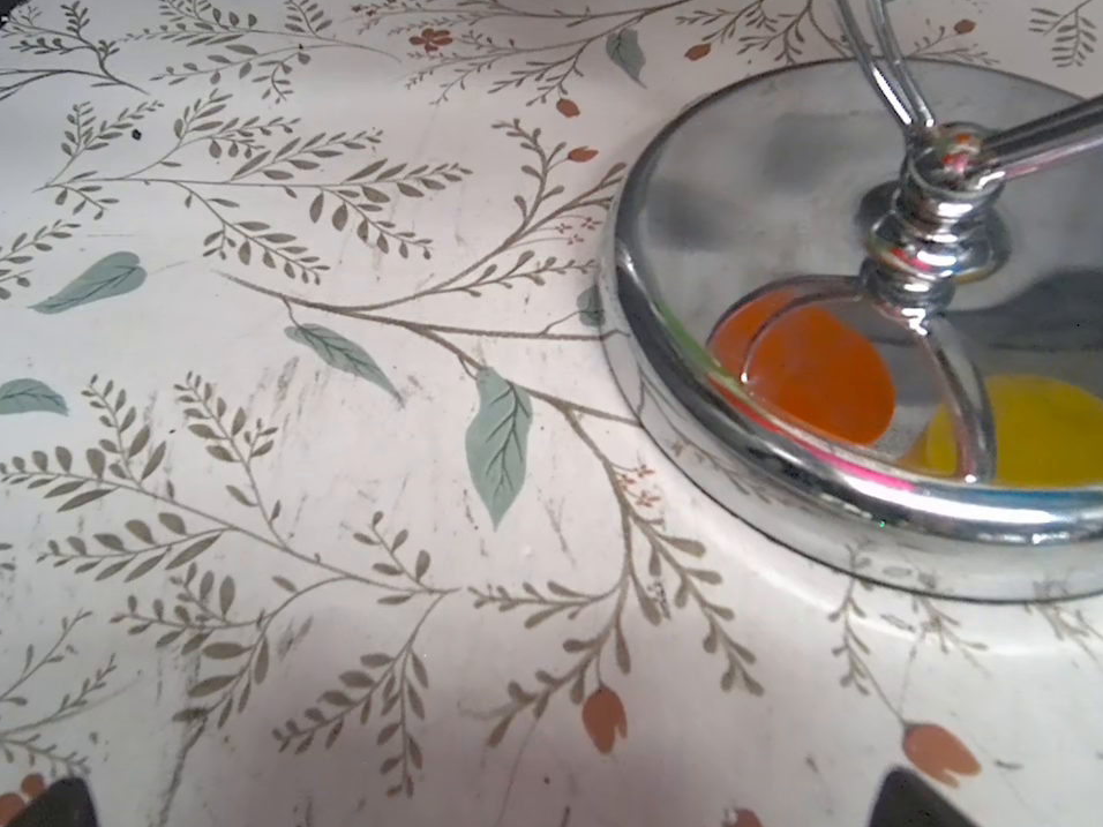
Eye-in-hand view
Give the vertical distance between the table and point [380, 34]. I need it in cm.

About 0.0 cm

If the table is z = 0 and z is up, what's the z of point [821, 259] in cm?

About 2.2 cm

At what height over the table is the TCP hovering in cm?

About 4.5 cm

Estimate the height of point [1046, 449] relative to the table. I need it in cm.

About 1.9 cm

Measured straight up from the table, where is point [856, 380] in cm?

About 2.1 cm

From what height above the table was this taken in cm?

About 15.0 cm

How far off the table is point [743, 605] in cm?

About 0.0 cm

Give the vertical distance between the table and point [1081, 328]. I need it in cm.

About 1.9 cm

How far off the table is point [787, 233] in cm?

About 2.2 cm

